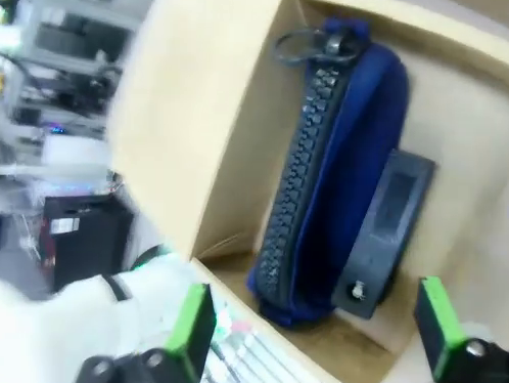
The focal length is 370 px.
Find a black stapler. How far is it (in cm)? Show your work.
Position in the image: (388, 220)
Edges: (351, 313), (417, 155)
Apparent size = sqrt((417 - 351)^2 + (313 - 155)^2) = 171 px
Real size ≈ 12.5 cm
Distance from the camera = focal length * real size / apparent size = 370 * 12.5 / 171 = 27.0 cm
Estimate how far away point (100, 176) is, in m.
2.10
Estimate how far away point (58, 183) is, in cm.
189.5
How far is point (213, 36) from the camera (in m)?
0.29
